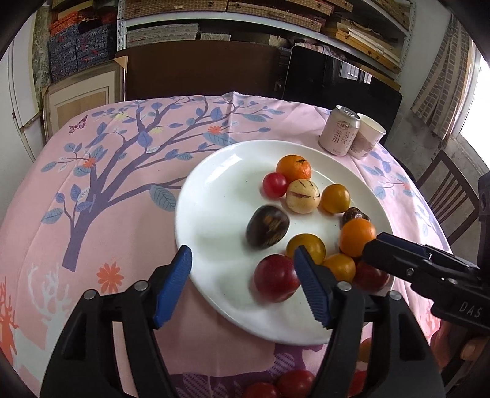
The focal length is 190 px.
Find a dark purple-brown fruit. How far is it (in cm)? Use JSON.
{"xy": [268, 227], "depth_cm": 15.4}
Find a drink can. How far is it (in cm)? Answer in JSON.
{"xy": [338, 135], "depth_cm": 30.2}
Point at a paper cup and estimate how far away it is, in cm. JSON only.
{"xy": [367, 136], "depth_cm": 29.7}
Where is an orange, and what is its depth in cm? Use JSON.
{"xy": [357, 237], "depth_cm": 14.3}
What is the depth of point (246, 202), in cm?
21.8
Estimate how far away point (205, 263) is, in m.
0.149
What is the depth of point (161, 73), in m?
0.748
